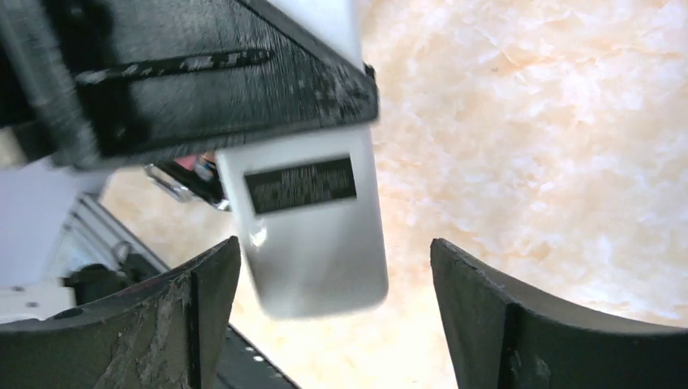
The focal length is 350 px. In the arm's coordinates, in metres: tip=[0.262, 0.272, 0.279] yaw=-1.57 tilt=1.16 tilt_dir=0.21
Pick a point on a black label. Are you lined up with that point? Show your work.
Black label: pixel (311, 184)
Where the gripper would land, going straight down: (334, 245)
Error right in the image ≈ 0.007 m (as if seen from straight overhead; perspective puts the point's pixel left of the landing spot)
Error up in the image ≈ 0.018 m
Image right, in the arm's axes = (cos(yaw), sin(yaw)) = (cos(-1.57), sin(-1.57)) = (0.001, -1.000)
Image up, in the arm's axes = (-sin(yaw), cos(yaw)) = (1.000, 0.001)
Move = error right × image right + error up × image up = 0.007 × (0.001, -1.000) + 0.018 × (1.000, 0.001) = (0.018, -0.007) m
New position = tip + move = (0.262, 0.272) + (0.018, -0.007) = (0.280, 0.265) m
Length of the move = √(0.018² + (-0.007)²) = 0.019 m
Lined up (within 0.02 m)? 0.019 < 0.02, so yes
